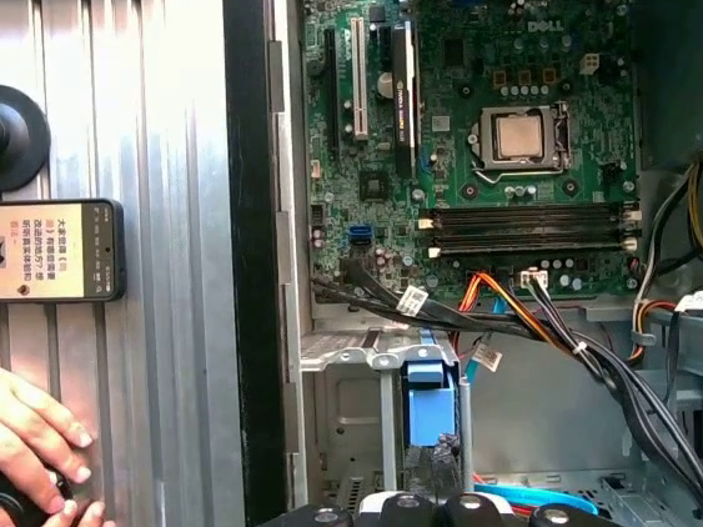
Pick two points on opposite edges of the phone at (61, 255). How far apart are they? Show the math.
Physical size: about 7.8 cm
Edge pixels: (61, 200), (62, 301)
Apparent size = sqrt((62 - 61)^2 + (301 - 200)^2) = 101 px
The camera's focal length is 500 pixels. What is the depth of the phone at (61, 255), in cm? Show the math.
Distance = focal length * physical size / apparent size = 500 * 7.8 / 101 = 38.6 cm
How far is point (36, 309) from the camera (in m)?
0.391
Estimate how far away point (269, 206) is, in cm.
21.2
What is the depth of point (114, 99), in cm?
38.8
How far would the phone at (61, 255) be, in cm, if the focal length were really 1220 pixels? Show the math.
Distance = focal length * physical size / apparent size = 1220 * 7.8 / 101 = 94.2 cm
